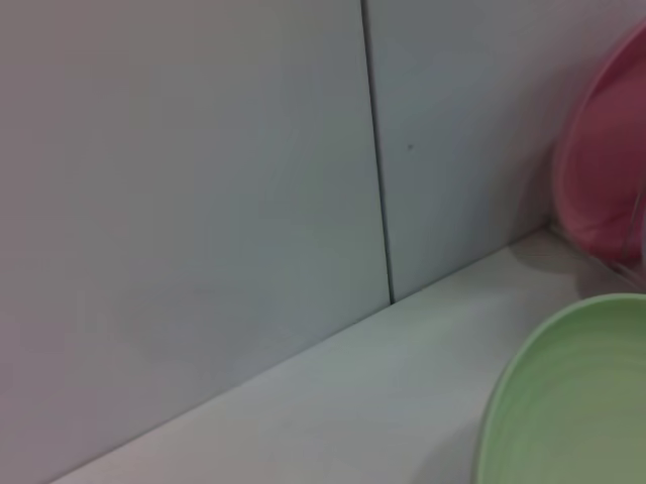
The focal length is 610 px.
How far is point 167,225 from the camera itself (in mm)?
361

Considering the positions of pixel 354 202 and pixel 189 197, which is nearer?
pixel 189 197

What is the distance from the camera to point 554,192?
1.476 ft

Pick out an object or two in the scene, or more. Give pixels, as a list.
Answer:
- plate (575,404)

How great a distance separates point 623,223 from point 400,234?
0.178m

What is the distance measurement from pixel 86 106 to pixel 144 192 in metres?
0.058

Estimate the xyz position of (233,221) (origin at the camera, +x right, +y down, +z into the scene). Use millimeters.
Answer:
(-52, -15, 383)

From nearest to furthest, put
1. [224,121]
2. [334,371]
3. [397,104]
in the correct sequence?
[224,121], [397,104], [334,371]

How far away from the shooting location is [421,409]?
42.6 centimetres

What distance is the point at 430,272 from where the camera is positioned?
0.511 metres

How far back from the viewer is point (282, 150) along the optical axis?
374mm

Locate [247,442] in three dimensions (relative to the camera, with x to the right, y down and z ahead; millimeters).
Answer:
(-47, 137, 428)

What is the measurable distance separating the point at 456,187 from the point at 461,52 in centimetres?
10.6

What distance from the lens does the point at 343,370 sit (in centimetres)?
46.2

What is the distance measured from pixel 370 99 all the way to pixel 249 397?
23.2 centimetres

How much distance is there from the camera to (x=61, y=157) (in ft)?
1.014

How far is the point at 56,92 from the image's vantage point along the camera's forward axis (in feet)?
0.958

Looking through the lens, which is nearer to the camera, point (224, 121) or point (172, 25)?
point (172, 25)
